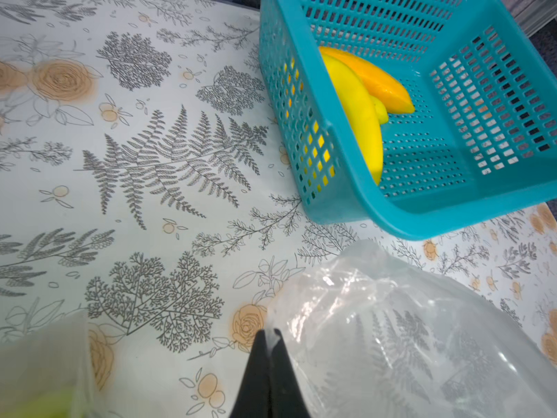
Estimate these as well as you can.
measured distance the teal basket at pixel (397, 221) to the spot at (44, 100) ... 250 millimeters
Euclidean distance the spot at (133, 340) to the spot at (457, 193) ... 382 millimeters
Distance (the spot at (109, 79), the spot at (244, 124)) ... 119 millimeters
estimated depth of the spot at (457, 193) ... 321 millimeters
